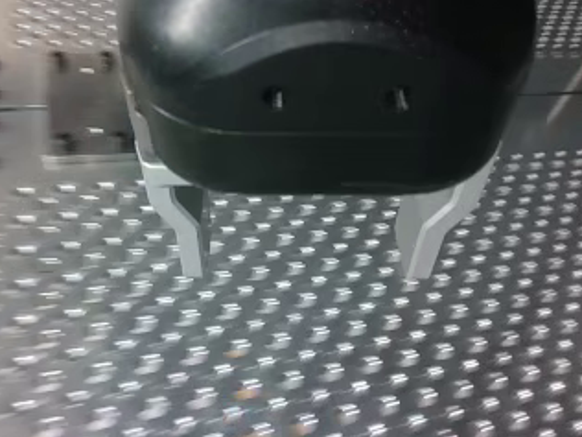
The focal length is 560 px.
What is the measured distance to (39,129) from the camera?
12.68 inches

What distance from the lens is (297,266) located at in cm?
29.6

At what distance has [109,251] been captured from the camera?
275mm

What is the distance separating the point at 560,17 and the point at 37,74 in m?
0.500

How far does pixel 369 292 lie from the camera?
29.8 centimetres

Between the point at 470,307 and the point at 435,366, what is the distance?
0.152 feet

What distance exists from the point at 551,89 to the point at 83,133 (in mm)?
376

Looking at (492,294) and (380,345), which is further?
(492,294)

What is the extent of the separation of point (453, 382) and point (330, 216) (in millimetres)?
112

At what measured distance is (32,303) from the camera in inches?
9.72

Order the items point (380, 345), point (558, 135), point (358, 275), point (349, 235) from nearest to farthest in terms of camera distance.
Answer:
point (380, 345)
point (358, 275)
point (349, 235)
point (558, 135)

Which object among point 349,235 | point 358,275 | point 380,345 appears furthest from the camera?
point 349,235

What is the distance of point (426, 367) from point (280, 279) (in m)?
0.083

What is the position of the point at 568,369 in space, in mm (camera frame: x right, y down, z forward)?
(140, 77, 289)

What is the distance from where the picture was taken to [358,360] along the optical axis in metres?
0.265

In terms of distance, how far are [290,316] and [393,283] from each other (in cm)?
6.3

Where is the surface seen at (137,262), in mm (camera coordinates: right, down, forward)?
(-76, 22, 274)

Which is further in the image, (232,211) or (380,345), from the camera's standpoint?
(232,211)

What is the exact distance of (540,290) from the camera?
0.322 metres

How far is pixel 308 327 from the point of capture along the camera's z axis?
0.888ft

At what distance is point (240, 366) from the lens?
249 millimetres

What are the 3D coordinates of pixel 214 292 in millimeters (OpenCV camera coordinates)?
(-38, 36, 272)

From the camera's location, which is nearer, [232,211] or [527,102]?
[232,211]
